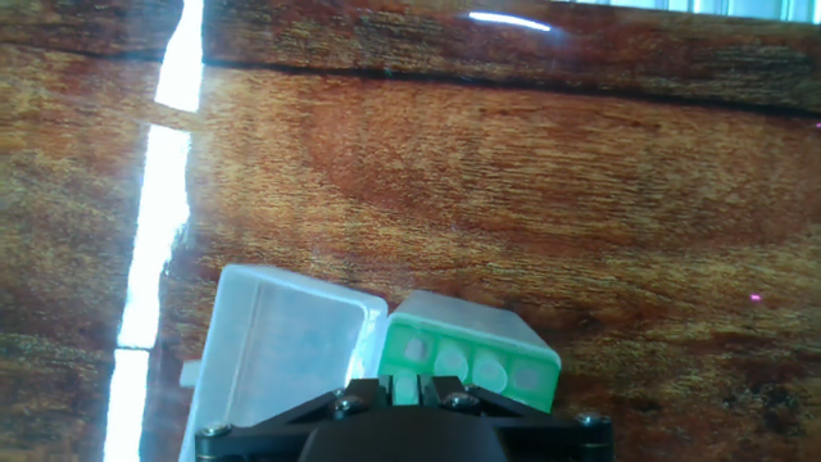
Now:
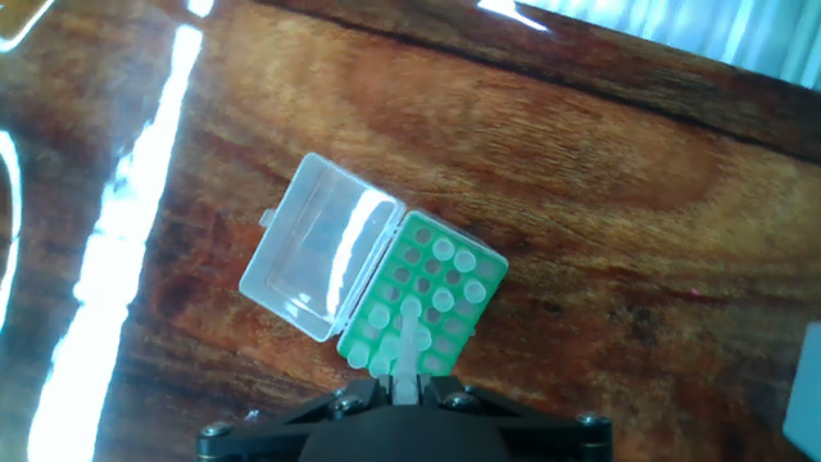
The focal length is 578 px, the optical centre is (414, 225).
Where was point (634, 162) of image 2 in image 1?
[719, 181]
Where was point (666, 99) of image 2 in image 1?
[745, 88]
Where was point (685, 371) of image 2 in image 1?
out of view
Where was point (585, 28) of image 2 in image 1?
[611, 14]
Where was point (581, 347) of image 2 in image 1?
[697, 455]
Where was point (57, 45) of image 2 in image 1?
out of view
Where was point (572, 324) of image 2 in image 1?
[677, 423]
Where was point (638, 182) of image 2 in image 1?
[730, 208]
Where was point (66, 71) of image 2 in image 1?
out of view
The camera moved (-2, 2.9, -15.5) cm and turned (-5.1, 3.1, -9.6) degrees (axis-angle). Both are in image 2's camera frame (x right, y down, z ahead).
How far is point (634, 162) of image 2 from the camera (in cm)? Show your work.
Match in image 1: (719, 181)
Lens distortion: small
With the camera's turn undone = (719, 181) rotated by (5.1, -3.1, 9.6) degrees = (689, 179)
Parallax in x = 689 - 634 = 55 px
Pixels from centre = 689 - 414 = 275 px
Depth = (focal length * move right - pixels from centre * move ahead) / parallax = (578 * (-2) - 275 * (-15.5)) / 55 = (-1156 - (-4262.5)) / 55 = 3106.5 / 55 = 56.5 cm
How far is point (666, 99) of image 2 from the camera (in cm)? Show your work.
Match in image 1: (745, 88)
Lens distortion: small
With the camera's turn undone = (745, 88) rotated by (5.1, -3.1, 9.6) degrees = (733, 92)
Parallax in x = 733 - 666 = 67 px
Pixels from centre = 733 - 414 = 319 px
Depth = (focal length * move right - pixels from centre * move ahead) / parallax = (578 * (-2) - 319 * (-15.5)) / 67 = (-1156 - (-4944.5)) / 67 = 3788.5 / 67 = 56.5 cm
